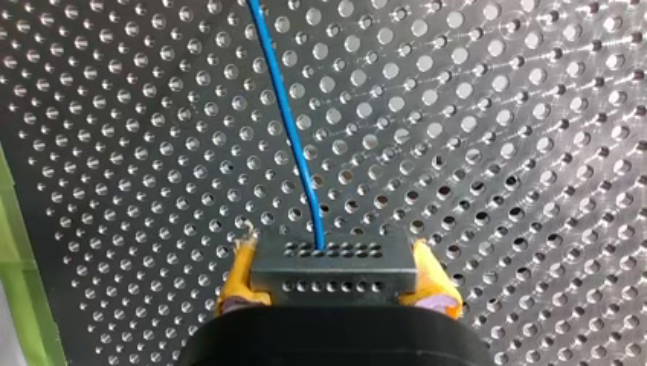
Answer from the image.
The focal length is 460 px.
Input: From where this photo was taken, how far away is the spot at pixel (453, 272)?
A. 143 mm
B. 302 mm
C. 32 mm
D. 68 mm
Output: B.
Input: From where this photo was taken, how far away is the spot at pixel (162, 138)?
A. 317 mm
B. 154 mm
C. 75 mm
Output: A.
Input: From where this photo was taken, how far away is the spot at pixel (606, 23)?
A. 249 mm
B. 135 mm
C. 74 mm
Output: A.
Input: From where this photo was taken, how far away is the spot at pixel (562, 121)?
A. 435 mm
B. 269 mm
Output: B.
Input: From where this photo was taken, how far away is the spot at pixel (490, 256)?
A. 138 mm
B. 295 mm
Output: B.
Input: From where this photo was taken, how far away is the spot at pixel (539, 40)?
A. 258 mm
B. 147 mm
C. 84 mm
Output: A.
